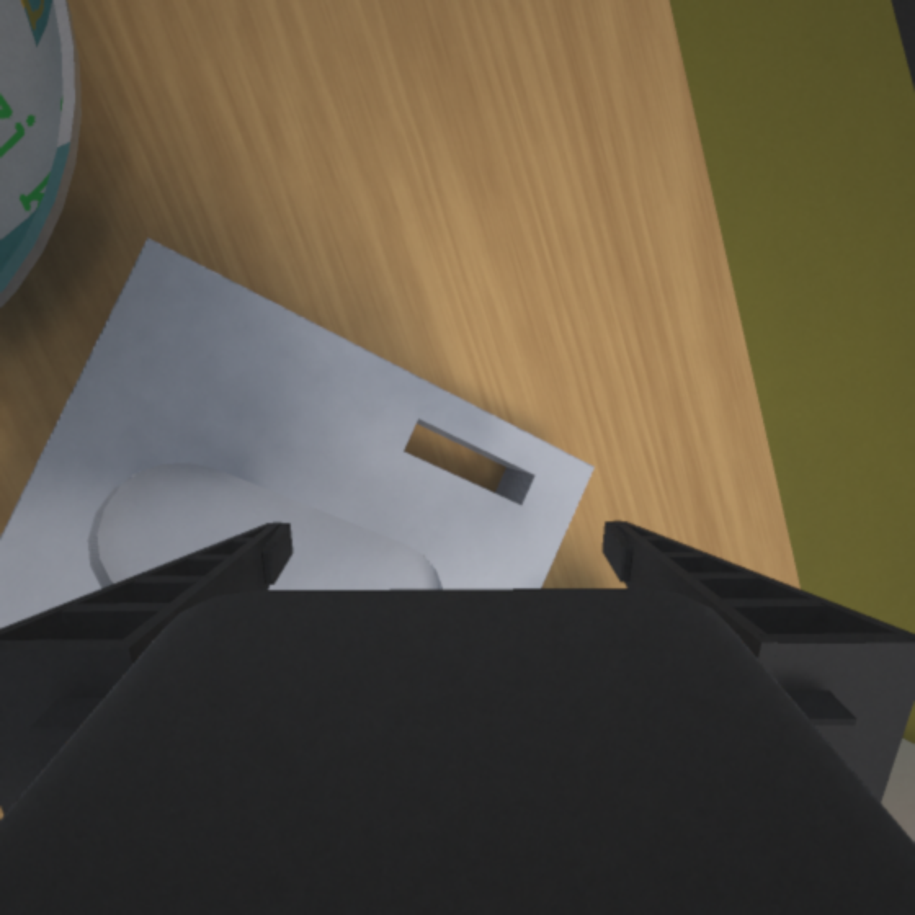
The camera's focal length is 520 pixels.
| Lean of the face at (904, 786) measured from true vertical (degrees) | 0 |
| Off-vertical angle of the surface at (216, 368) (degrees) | 90 |
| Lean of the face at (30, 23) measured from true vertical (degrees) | 45 |
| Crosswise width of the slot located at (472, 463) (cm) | 1 |
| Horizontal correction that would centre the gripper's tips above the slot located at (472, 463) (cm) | 2 |
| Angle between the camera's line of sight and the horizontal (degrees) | 72 |
